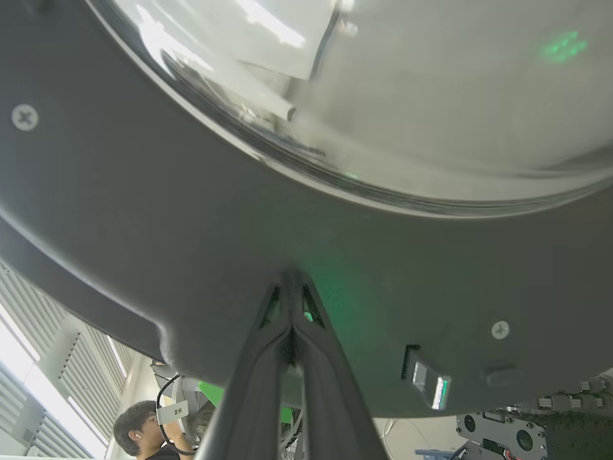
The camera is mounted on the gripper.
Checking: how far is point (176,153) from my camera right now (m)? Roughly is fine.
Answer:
0.09
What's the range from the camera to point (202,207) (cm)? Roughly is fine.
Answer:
9
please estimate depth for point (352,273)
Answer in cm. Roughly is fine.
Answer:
11
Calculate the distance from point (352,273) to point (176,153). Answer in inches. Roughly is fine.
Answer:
3
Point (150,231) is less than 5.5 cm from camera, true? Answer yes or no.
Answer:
No
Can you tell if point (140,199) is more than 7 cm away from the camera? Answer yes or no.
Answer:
Yes
